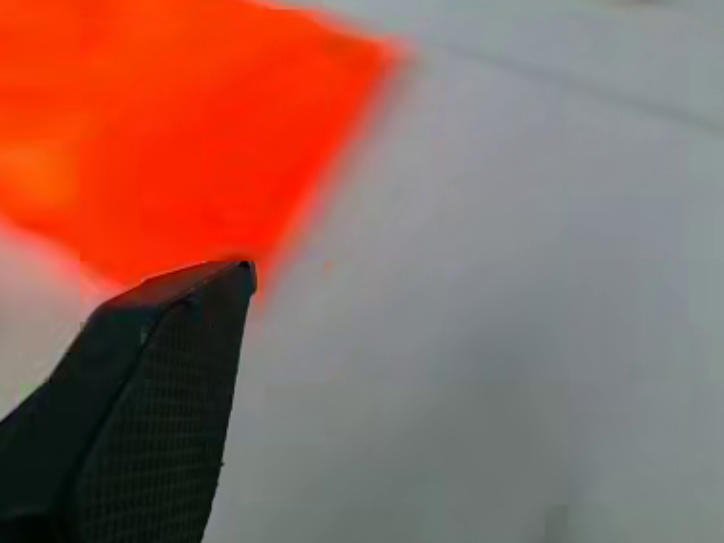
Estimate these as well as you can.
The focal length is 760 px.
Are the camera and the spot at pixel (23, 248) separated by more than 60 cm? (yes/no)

No.

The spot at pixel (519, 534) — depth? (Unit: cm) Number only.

16.3

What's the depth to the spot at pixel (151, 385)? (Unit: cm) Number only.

7.0

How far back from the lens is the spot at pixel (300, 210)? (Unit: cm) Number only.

25.5

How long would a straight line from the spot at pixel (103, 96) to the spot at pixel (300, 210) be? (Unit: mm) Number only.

87

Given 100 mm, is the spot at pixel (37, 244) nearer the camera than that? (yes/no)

No.

